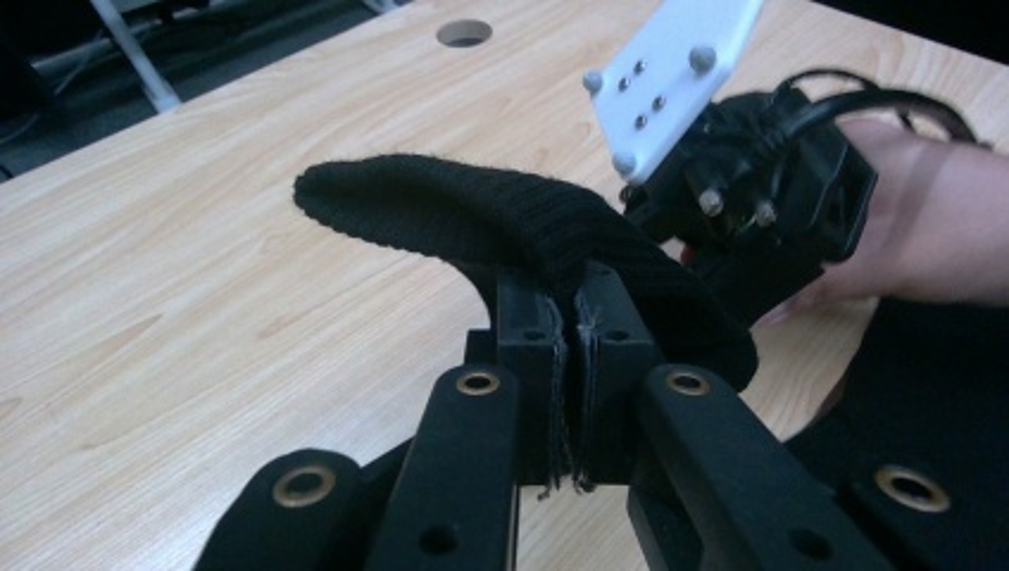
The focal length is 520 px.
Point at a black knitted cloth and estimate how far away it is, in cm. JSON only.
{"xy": [489, 220], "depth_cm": 10.3}
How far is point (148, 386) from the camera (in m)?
0.261
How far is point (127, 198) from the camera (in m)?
0.349
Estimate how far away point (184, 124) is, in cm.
39.7
